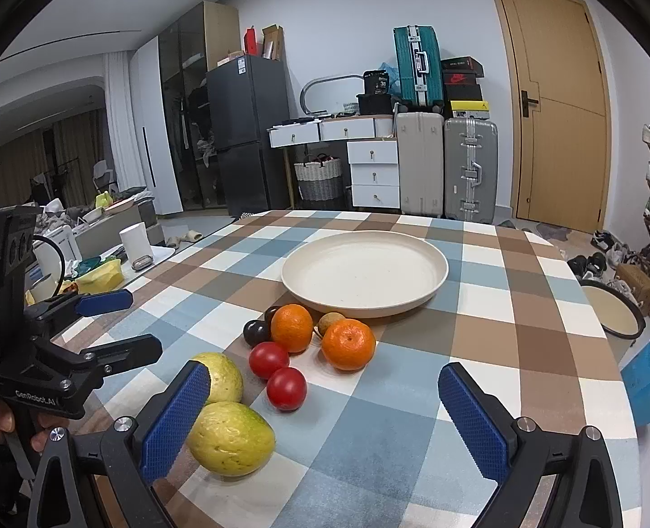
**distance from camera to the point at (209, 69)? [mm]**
around 1896 millimetres

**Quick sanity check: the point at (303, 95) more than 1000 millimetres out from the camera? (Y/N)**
Y

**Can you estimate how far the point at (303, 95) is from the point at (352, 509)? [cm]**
around 259.3 centimetres

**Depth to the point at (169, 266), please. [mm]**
around 454 millimetres

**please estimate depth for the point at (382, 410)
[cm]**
around 17.1 centimetres

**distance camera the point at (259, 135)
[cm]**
around 200.5 centimetres

